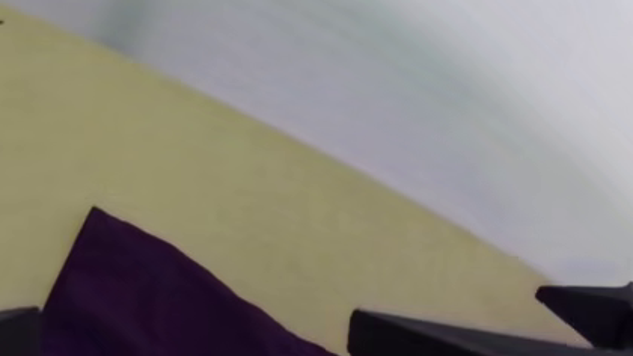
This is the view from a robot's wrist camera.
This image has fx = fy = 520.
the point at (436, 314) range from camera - 52.1 centimeters
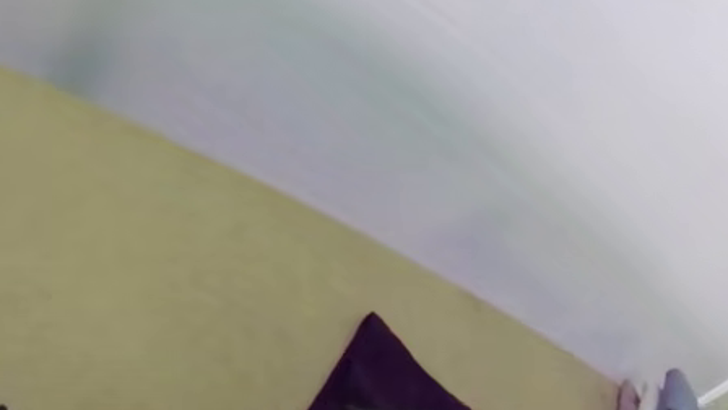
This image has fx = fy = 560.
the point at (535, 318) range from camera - 80.4 centimeters
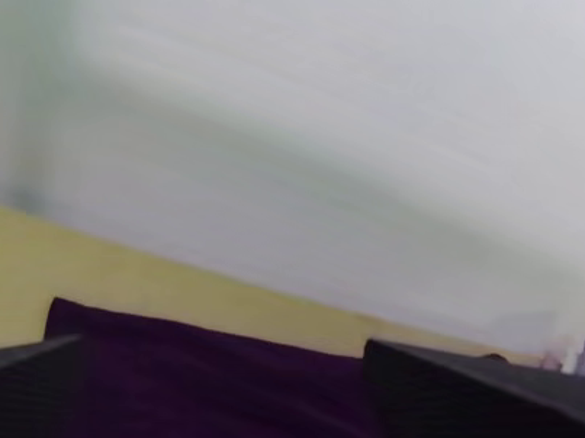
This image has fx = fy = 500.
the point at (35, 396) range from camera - 7.6 centimeters
